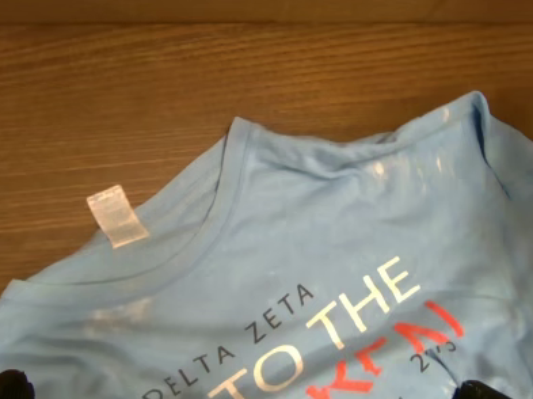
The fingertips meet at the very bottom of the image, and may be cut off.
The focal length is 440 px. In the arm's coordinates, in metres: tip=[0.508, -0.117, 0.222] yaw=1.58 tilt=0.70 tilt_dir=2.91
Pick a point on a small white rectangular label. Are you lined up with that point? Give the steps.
Small white rectangular label: at (109, 204)
Spot straight below the gripper: (179, 357)
Offset right in the image ≈ -0.056 m
Offset up in the image ≈ 0.109 m
Image right, in the arm's axes = (cos(yaw), sin(yaw)) = (cos(1.58), sin(1.58)) = (-0.009, 1.000)
Image up, in the arm's axes = (-sin(yaw), cos(yaw)) = (-1.000, -0.009)
Move = offset right * image right + offset up * image up = -0.056 * (-0.009, 1.000) + 0.109 * (-1.000, -0.009) = (-0.108, -0.057) m
Target = tip + move = (0.508, -0.117) + (-0.108, -0.057) = (0.400, -0.174) m
Length of the move = sqrt((-0.108)^2 + (-0.057)^2) = 0.122 m
Lined up (within 0.02 m)? 0.122 >= 0.02, so no
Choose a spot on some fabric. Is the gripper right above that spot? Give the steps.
Fabric: at (247, 349)
Spot straight below the gripper: (179, 357)
Offset right in the image ≈ 0.048 m
Offset up in the image ≈ 0.006 m
Image right, in the arm's axes = (cos(yaw), sin(yaw)) = (cos(1.58), sin(1.58)) = (-0.009, 1.000)
Image up, in the arm's axes = (-sin(yaw), cos(yaw)) = (-1.000, -0.009)
Move = offset right * image right + offset up * image up = 0.048 * (-0.009, 1.000) + 0.006 * (-1.000, -0.009) = (-0.006, 0.048) m
Target = tip + move = (0.508, -0.117) + (-0.006, 0.048) = (0.502, -0.069) m
Length of the move = sqrt((-0.006)^2 + 0.048^2) = 0.048 m
Lined up (within 0.02 m)? 0.048 >= 0.02, so no
